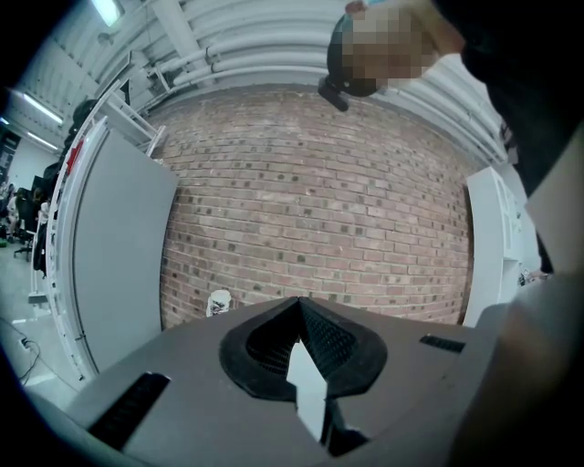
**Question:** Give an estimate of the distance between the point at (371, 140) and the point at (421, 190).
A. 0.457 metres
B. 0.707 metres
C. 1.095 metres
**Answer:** A

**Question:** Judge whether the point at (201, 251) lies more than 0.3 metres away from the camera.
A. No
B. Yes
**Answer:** B

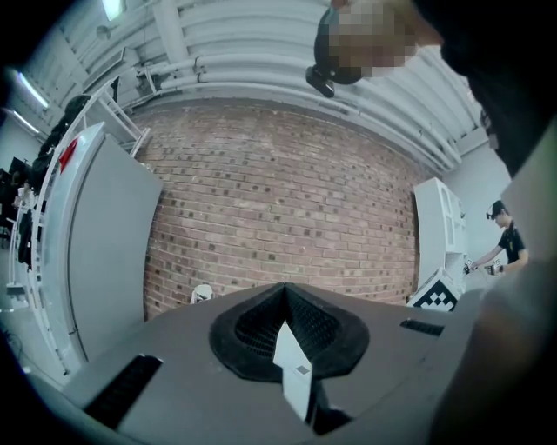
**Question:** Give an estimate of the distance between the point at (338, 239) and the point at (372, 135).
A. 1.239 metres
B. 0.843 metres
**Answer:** A

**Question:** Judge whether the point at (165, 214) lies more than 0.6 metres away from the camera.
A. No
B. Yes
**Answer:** B

